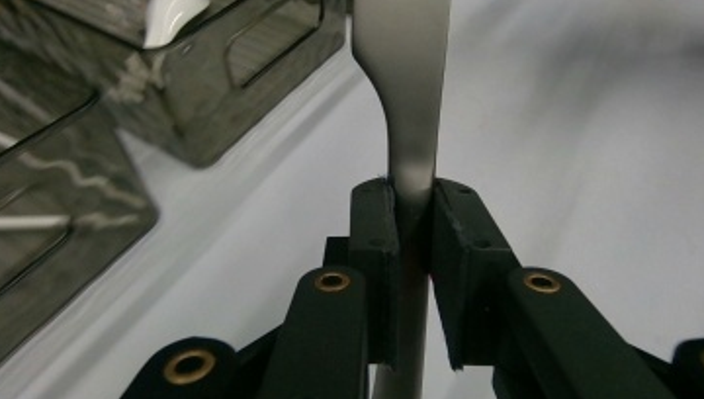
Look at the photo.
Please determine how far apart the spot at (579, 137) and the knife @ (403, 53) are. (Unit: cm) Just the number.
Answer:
21.5
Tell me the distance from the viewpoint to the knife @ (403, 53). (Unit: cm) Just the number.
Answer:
8.4
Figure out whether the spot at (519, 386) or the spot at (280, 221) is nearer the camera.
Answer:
spot at (519, 386)
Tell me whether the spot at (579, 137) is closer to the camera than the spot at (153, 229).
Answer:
nope
